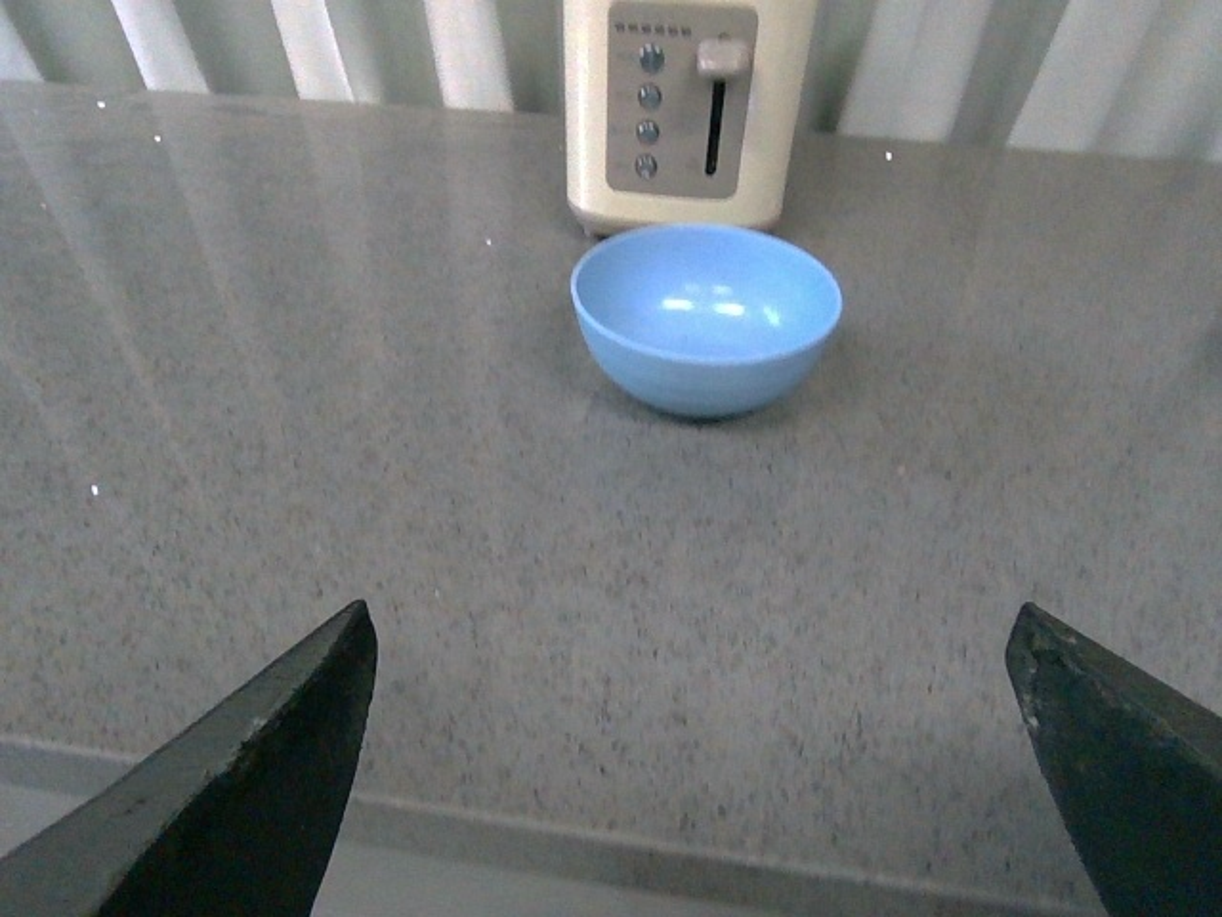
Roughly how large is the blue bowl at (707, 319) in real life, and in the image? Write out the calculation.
Actual span: about 12.4 cm
Edge pixels: (579, 320), (837, 320)
Span in pixels = 837 - 579 = 258 px
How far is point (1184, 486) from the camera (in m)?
0.351
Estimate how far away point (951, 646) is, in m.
0.282
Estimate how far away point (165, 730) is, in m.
0.254
